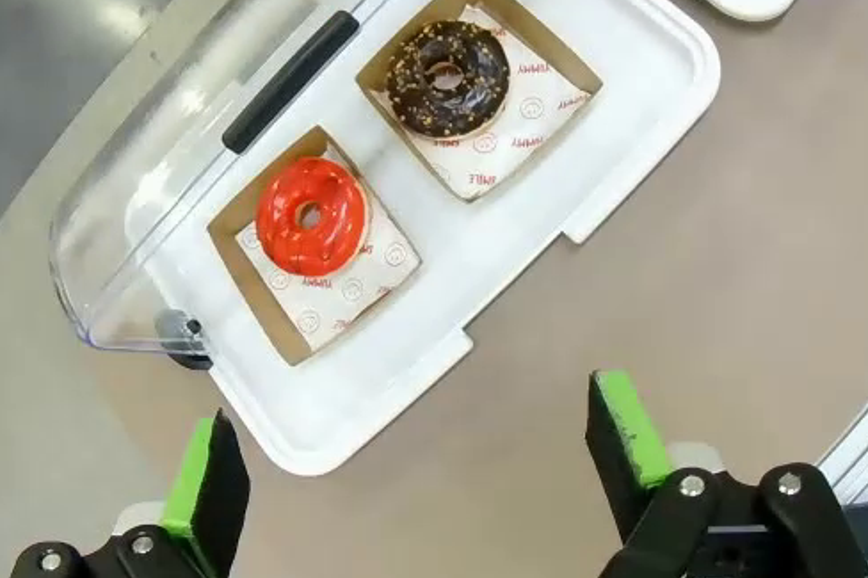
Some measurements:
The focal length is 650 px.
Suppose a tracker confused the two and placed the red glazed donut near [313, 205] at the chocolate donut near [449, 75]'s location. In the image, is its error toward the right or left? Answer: right
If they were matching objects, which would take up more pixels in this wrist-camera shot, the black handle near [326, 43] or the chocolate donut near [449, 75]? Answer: the black handle
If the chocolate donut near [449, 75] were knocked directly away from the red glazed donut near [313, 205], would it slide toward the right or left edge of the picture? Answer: right
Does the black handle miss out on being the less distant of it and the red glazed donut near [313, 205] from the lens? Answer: no
